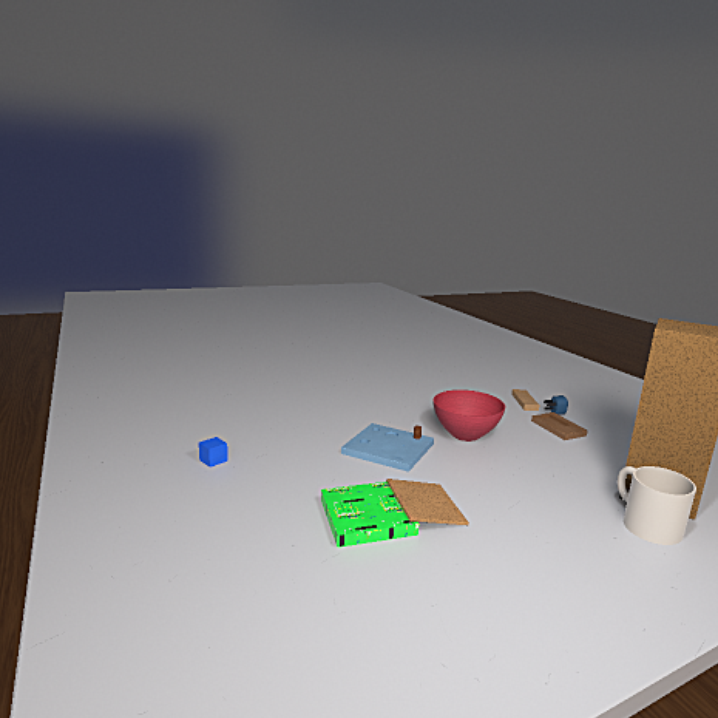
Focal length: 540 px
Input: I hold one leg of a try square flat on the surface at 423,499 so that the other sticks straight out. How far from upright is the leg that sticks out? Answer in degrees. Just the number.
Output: 14
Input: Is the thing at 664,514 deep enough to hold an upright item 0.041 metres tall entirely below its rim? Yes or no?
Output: Yes
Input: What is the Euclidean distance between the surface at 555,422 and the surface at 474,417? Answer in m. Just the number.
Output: 0.215
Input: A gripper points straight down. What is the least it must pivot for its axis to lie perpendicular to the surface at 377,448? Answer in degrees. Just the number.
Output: 2
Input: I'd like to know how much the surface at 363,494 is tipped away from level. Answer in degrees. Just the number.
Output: 0
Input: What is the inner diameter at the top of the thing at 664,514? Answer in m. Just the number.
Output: 0.066
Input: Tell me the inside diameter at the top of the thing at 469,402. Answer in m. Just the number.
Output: 0.115
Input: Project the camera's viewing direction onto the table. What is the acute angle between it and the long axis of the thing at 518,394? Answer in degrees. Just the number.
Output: 1
